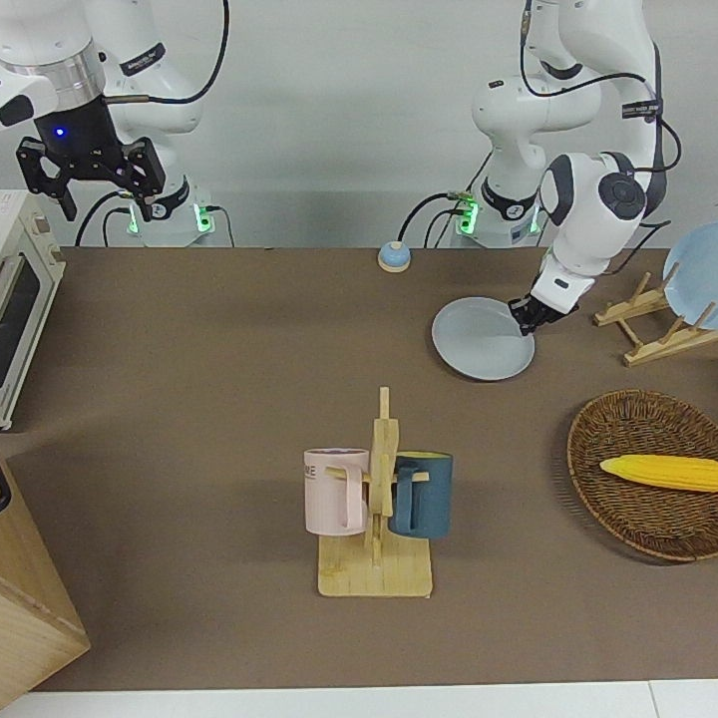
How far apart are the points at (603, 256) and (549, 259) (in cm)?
8.3
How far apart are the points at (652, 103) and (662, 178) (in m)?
0.108
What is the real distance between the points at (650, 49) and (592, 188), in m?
0.225
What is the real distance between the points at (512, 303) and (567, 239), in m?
0.177
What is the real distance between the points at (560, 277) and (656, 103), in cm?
28.1
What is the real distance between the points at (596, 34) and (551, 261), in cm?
31.4
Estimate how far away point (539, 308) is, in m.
1.038
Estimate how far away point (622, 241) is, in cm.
85.5
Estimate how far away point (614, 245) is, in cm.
85.7
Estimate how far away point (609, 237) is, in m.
0.844
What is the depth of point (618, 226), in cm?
82.7
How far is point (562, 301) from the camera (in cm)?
91.7
